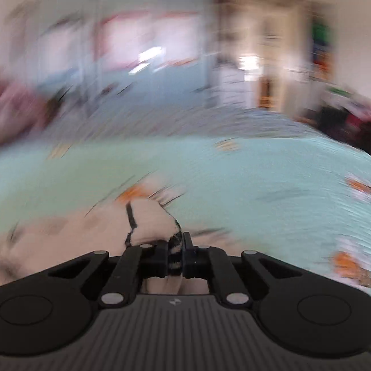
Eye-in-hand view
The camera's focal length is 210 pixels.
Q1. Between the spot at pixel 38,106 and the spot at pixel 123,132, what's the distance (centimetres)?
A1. 66.6cm

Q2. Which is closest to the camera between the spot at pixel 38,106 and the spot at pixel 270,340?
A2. the spot at pixel 270,340

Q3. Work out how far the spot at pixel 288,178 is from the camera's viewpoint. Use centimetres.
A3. 47.5cm

